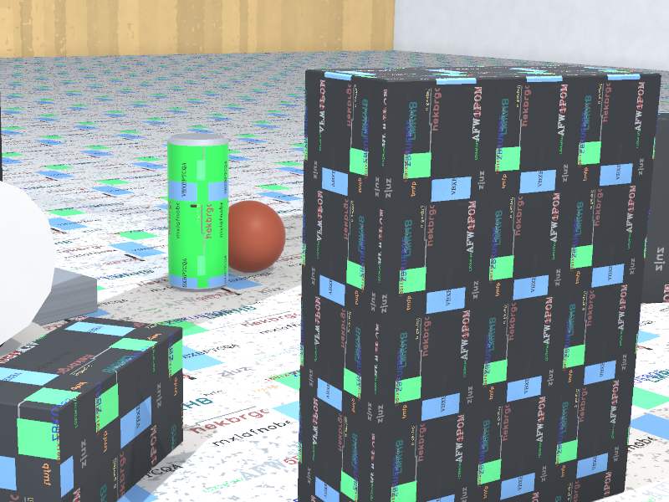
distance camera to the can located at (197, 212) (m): 0.958
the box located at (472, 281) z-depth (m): 0.511
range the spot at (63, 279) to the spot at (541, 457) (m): 0.476
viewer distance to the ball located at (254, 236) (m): 1.013
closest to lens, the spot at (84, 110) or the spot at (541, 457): spot at (541, 457)
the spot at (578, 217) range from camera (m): 0.539
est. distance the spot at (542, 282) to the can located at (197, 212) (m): 0.478
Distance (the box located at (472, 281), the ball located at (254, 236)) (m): 0.521
